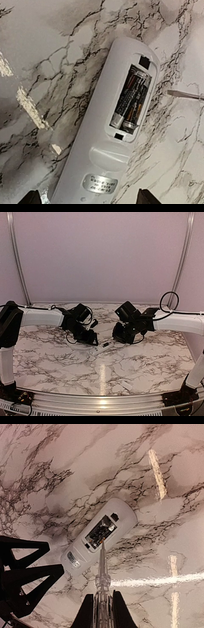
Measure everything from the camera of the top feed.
Q: Would the tool's pointing direction hit within 0.8 inches of the remote control at (95, 153)?
A) Yes
B) No
A: A
